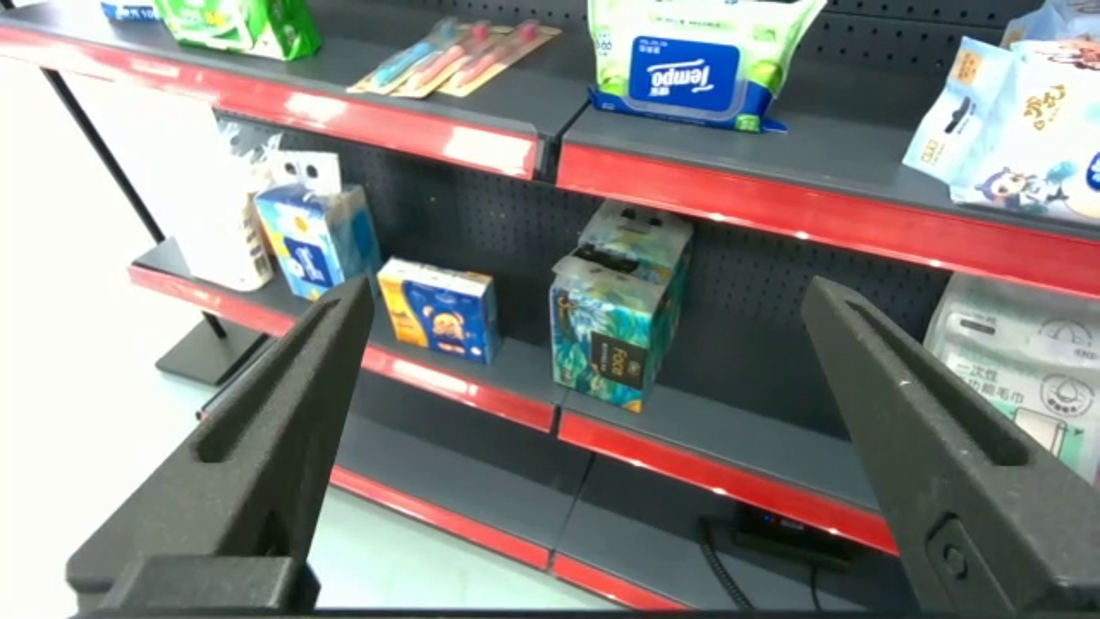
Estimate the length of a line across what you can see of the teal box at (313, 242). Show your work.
Physical size ≈ 14.2 cm
Endpoints: (277, 252), (373, 228)
Size in the image = sqrt((373 - 277)^2 + (252 - 228)^2) = 99 px
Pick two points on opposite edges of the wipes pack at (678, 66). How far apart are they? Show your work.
Physical size ≈ 16.5 cm
Endpoints: (597, 66), (788, 66)
Size in the image = 788 - 597 = 191 px
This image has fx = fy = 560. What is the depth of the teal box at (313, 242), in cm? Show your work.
Depth = focal length * physical size / size in the image = 560 * 14.2 / 99 = 80.3 cm
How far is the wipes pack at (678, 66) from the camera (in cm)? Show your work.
Depth = focal length * physical size / size in the image = 560 * 16.5 / 191 = 48.4 cm
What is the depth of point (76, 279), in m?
1.544
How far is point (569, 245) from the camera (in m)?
0.874
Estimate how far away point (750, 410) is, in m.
0.770
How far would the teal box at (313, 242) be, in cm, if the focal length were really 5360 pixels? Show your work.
Depth = focal length * physical size / size in the image = 5360 * 14.2 / 99 = 768.8 cm
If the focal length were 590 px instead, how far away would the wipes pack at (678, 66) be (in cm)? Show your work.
Depth = focal length * physical size / size in the image = 590 * 16.5 / 191 = 51.0 cm
